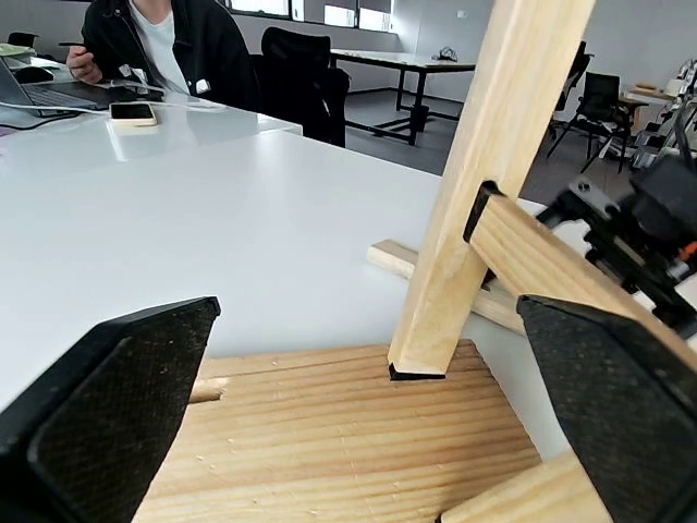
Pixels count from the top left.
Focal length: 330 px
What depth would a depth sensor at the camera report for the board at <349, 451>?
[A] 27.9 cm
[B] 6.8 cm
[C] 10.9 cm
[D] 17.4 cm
D
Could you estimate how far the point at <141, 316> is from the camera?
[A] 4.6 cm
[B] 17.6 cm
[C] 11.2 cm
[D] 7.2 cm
D
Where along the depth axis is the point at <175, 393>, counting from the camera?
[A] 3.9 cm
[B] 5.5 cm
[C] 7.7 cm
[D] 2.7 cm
C
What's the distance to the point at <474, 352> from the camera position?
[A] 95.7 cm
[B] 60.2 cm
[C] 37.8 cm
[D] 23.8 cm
D
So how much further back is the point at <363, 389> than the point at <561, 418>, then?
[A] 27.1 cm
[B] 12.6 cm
B
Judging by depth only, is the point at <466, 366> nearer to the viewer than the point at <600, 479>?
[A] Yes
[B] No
B
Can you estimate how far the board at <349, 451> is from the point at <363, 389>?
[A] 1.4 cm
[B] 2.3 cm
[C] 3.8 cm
C
